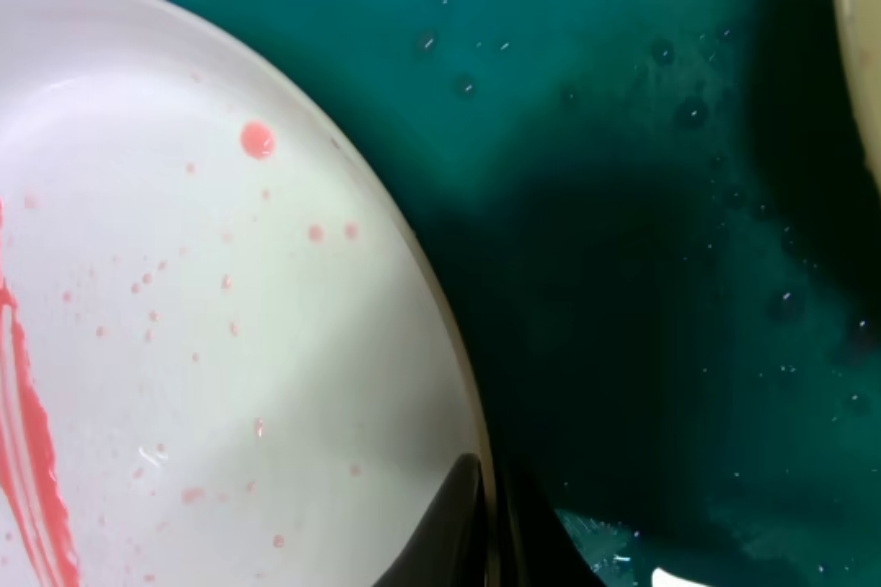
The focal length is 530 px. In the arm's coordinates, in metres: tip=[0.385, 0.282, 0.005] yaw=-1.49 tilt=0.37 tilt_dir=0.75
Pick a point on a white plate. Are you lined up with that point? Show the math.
White plate: pixel (253, 380)
Going straight down, the gripper lands at: (494, 474)
Error right in the image ≈ -0.050 m
Error up in the image ≈ 0.015 m
Image right, in the arm's axes = (cos(yaw), sin(yaw)) = (cos(-1.49), sin(-1.49)) = (0.081, -0.997)
Image up, in the arm's axes = (-sin(yaw), cos(yaw)) = (0.997, 0.081)
Move = error right × image right + error up × image up = -0.050 × (0.081, -0.997) + 0.015 × (0.997, 0.081) = (0.011, 0.051) m
New position = tip + move = (0.385, 0.282) + (0.011, 0.051) = (0.396, 0.333) m
Distance to move = √(0.011² + 0.051²) = 0.052 m
Lined up (within 0.02 m)? 0.052 ≥ 0.02, so no
